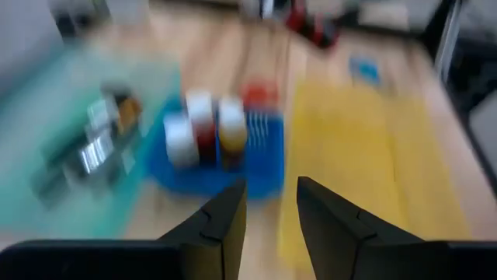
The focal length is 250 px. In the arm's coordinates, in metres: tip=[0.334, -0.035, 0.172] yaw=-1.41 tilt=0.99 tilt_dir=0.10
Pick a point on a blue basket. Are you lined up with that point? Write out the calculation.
Blue basket: at (203, 181)
Where the gripper would land, going straight down: (243, 269)
Offset right in the picture ≈ -0.048 m
Offset up in the picture ≈ 0.078 m
Picture right, in the arm's axes = (cos(yaw), sin(yaw)) = (cos(-1.41), sin(-1.41)) = (0.160, -0.987)
Picture up, in the arm's axes = (-sin(yaw), cos(yaw)) = (0.987, 0.160)
Move = offset right × picture right + offset up × picture up = -0.048 × (0.160, -0.987) + 0.078 × (0.987, 0.160) = (0.069, 0.060) m
Goal = tip + move = (0.334, -0.035) + (0.069, 0.060) = (0.403, 0.025) m
Length of the move = √(0.069² + 0.060²) = 0.091 m
Lined up (within 0.02 m)? 0.091 ≥ 0.02, so no
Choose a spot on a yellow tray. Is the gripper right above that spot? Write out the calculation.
Yellow tray: at (363, 148)
Where the gripper would land, going straight down: (243, 269)
Offset right in the picture ≈ 0.180 m
Offset up in the picture ≈ 0.170 m
Picture right, in the arm's axes = (cos(yaw), sin(yaw)) = (cos(-1.41), sin(-1.41)) = (0.160, -0.987)
Picture up, in the arm's axes = (-sin(yaw), cos(yaw)) = (0.987, 0.160)
Move = offset right × picture right + offset up × picture up = 0.180 × (0.160, -0.987) + 0.170 × (0.987, 0.160) = (0.197, -0.150) m
Goal = tip + move = (0.334, -0.035) + (0.197, -0.150) = (0.531, -0.185) m
Length of the move = √(0.197² + (-0.150)²) = 0.248 m
Lined up (within 0.02 m)? 0.248 ≥ 0.02, so no
